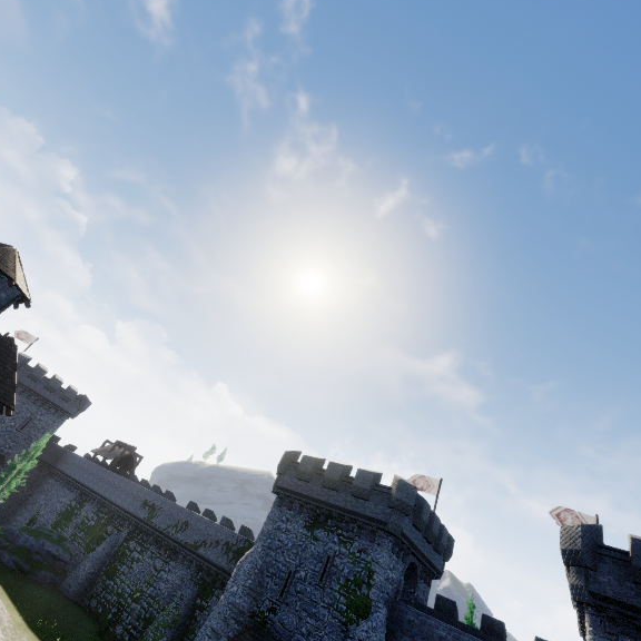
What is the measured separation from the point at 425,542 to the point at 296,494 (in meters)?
9.90

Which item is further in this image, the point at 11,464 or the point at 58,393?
the point at 58,393

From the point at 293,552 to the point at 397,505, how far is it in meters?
8.10

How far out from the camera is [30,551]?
34.7m

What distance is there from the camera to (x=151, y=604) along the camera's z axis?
98.4 feet

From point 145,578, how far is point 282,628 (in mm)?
17796

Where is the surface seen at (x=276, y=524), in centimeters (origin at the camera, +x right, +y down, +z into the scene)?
(-319, 1518, 2631)

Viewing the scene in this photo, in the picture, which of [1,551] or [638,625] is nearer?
[638,625]

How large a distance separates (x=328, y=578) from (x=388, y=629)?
14.6 ft

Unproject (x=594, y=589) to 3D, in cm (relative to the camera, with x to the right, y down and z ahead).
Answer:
(1261, 1237, 1599)

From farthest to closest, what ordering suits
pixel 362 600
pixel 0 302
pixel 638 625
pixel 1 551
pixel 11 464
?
pixel 11 464 → pixel 1 551 → pixel 0 302 → pixel 362 600 → pixel 638 625

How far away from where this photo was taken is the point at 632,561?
51.4ft

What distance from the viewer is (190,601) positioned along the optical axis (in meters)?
28.2

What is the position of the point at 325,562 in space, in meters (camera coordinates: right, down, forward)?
(0.38, 15.58, 22.73)

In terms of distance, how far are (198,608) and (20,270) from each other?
92.8 ft

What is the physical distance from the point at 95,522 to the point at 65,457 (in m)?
17.0

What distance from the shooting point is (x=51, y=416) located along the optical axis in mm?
51011

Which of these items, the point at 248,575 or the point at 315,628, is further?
the point at 248,575

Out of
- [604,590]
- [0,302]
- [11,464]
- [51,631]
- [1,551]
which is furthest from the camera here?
[11,464]

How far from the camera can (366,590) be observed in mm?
20663

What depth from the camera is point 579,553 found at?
16.8 m

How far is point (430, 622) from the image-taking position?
2045 cm

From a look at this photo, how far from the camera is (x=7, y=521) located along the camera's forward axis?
1916 inches
